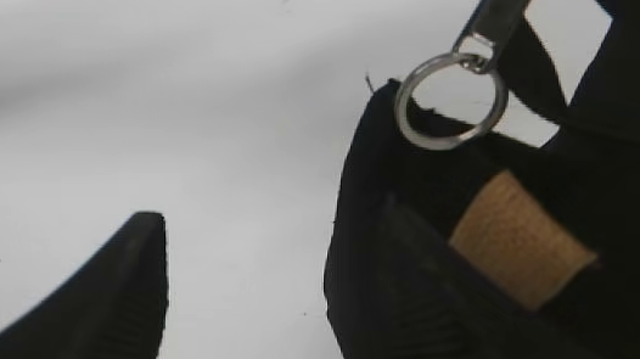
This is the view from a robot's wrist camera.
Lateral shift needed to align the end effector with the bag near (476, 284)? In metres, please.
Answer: 0.03 meters to the right.
